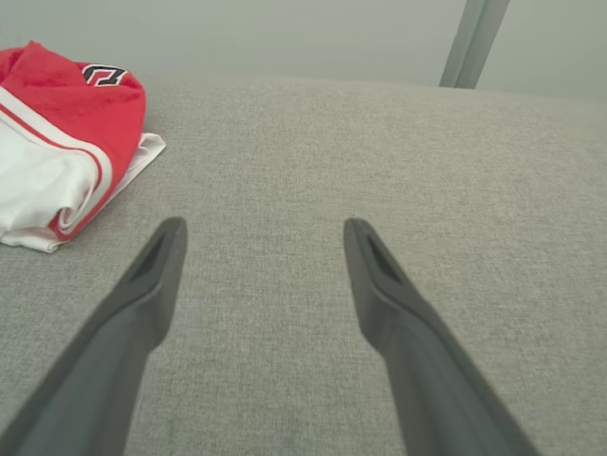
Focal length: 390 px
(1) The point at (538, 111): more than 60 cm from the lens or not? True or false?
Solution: false
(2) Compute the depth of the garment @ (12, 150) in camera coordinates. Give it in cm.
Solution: 23.1 cm
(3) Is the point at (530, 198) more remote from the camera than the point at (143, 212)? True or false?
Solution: true
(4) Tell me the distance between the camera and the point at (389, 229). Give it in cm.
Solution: 24.3 cm
